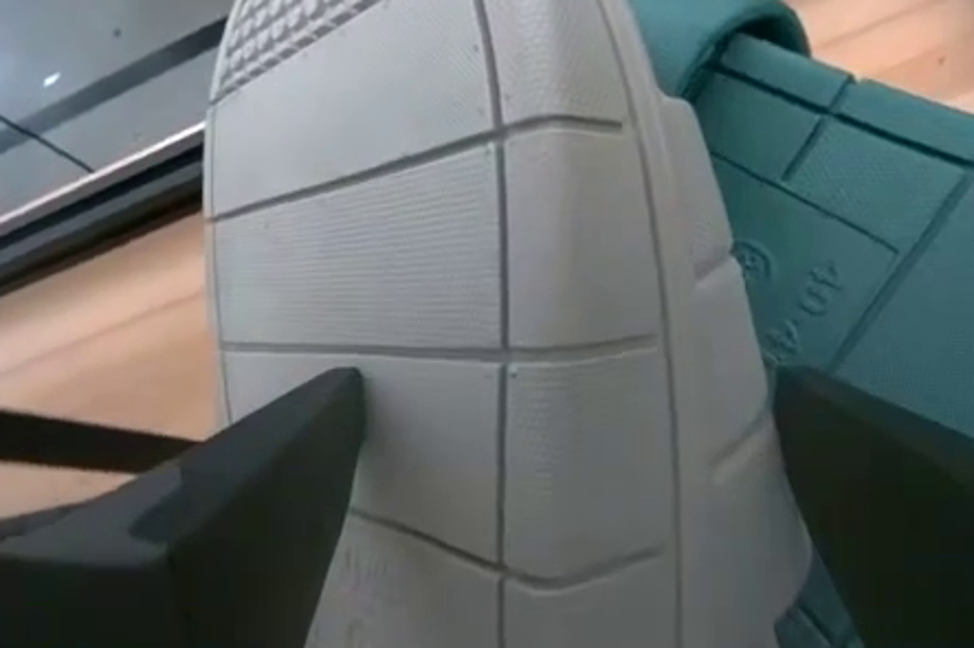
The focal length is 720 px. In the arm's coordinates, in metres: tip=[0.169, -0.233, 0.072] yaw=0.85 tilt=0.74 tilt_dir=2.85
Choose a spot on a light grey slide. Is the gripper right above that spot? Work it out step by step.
Light grey slide: at (471, 286)
Spot straight below the gripper: (583, 390)
Offset right in the image ~ -0.006 m
Offset up in the image ~ 0.010 m
Image right, in the arm's axes = (cos(yaw), sin(yaw)) = (cos(0.85), sin(0.85)) = (0.660, 0.751)
Image up, in the arm's axes = (-sin(yaw), cos(yaw)) = (-0.751, 0.660)
Move = offset right * image right + offset up * image up = -0.006 * (0.660, 0.751) + 0.010 * (-0.751, 0.660) = (-0.011, 0.002) m
Goal = tip + move = (0.169, -0.233) + (-0.011, 0.002) = (0.158, -0.231) m
Length of the move = sqrt((-0.011)**2 + 0.002**2) = 0.011 m
Lined up (within 0.02 m)? 0.011 < 0.02, so yes
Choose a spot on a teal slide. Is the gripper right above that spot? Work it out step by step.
Teal slide: at (957, 244)
Spot straight below the gripper: (583, 390)
Offset right in the image ~ 0.060 m
Offset up in the image ~ 0.027 m
Image right, in the arm's axes = (cos(yaw), sin(yaw)) = (cos(0.85), sin(0.85)) = (0.660, 0.751)
Image up, in the arm's axes = (-sin(yaw), cos(yaw)) = (-0.751, 0.660)
Move = offset right * image right + offset up * image up = 0.060 * (0.660, 0.751) + 0.027 * (-0.751, 0.660) = (0.019, 0.063) m
Goal = tip + move = (0.169, -0.233) + (0.019, 0.063) = (0.188, -0.170) m
Length of the move = sqrt(0.019**2 + 0.063**2) = 0.066 m
Lined up (within 0.02 m)? 0.066 >= 0.02, so no
